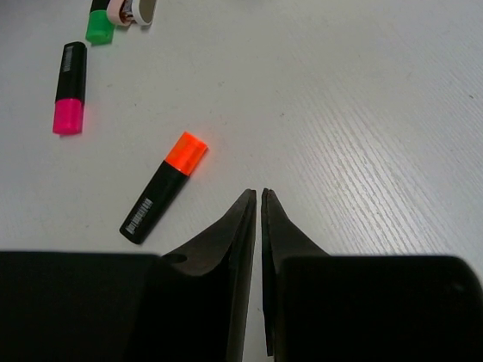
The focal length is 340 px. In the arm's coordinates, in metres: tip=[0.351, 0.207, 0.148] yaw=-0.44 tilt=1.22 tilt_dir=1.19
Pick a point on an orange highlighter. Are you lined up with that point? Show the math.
Orange highlighter: pixel (170, 177)
Going straight down, the gripper lands at: (293, 232)
Error right in the picture ≈ -0.104 m
Error up in the picture ≈ 0.046 m
Picture right, in the arm's axes = (cos(yaw), sin(yaw)) = (cos(-0.44), sin(-0.44)) = (0.905, -0.426)
Picture up, in the arm's axes = (-sin(yaw), cos(yaw)) = (0.426, 0.905)
Move = error right · picture right + error up · picture up = -0.104 · (0.905, -0.426) + 0.046 · (0.426, 0.905) = (-0.075, 0.086) m
Goal = tip + move = (0.351, 0.207) + (-0.075, 0.086) = (0.276, 0.293) m
Distance to move = √((-0.075)² + 0.086²) = 0.114 m
Lined up (within 0.02 m)? 0.114 ≥ 0.02, so no
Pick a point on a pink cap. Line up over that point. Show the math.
Pink cap: pixel (69, 108)
Going straight down, the gripper lands at: (293, 232)
Error right in the picture ≈ -0.222 m
Error up in the picture ≈ 0.121 m
Picture right, in the arm's axes = (cos(yaw), sin(yaw)) = (cos(-0.44), sin(-0.44)) = (0.905, -0.426)
Picture up, in the arm's axes = (-sin(yaw), cos(yaw)) = (0.426, 0.905)
Move = error right · picture right + error up · picture up = -0.222 · (0.905, -0.426) + 0.121 · (0.426, 0.905) = (-0.149, 0.204) m
Goal = tip + move = (0.351, 0.207) + (-0.149, 0.204) = (0.202, 0.411) m
Distance to move = √((-0.149)² + 0.204²) = 0.253 m
Already lined up (within 0.02 m)? 0.253 ≥ 0.02, so no
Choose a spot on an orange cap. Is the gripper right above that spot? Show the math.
Orange cap: pixel (188, 151)
Going straight down, the gripper lands at: (293, 232)
Error right in the picture ≈ -0.091 m
Error up in the picture ≈ 0.069 m
Picture right, in the arm's axes = (cos(yaw), sin(yaw)) = (cos(-0.44), sin(-0.44)) = (0.905, -0.426)
Picture up, in the arm's axes = (-sin(yaw), cos(yaw)) = (0.426, 0.905)
Move = error right · picture right + error up · picture up = -0.091 · (0.905, -0.426) + 0.069 · (0.426, 0.905) = (-0.053, 0.101) m
Goal = tip + move = (0.351, 0.207) + (-0.053, 0.101) = (0.298, 0.308) m
Distance to move = √((-0.053)² + 0.101²) = 0.114 m
Lined up (within 0.02 m)? 0.114 ≥ 0.02, so no
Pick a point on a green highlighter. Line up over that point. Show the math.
Green highlighter: pixel (99, 33)
Going straight down, the gripper lands at: (293, 232)
Error right in the picture ≈ -0.203 m
Error up in the picture ≈ 0.207 m
Picture right, in the arm's axes = (cos(yaw), sin(yaw)) = (cos(-0.44), sin(-0.44)) = (0.905, -0.426)
Picture up, in the arm's axes = (-sin(yaw), cos(yaw)) = (0.426, 0.905)
Move = error right · picture right + error up · picture up = -0.203 · (0.905, -0.426) + 0.207 · (0.426, 0.905) = (-0.096, 0.274) m
Goal = tip + move = (0.351, 0.207) + (-0.096, 0.274) = (0.255, 0.481) m
Distance to move = √((-0.096)² + 0.274²) = 0.290 m
Already lined up (within 0.02 m)? 0.290 ≥ 0.02, so no
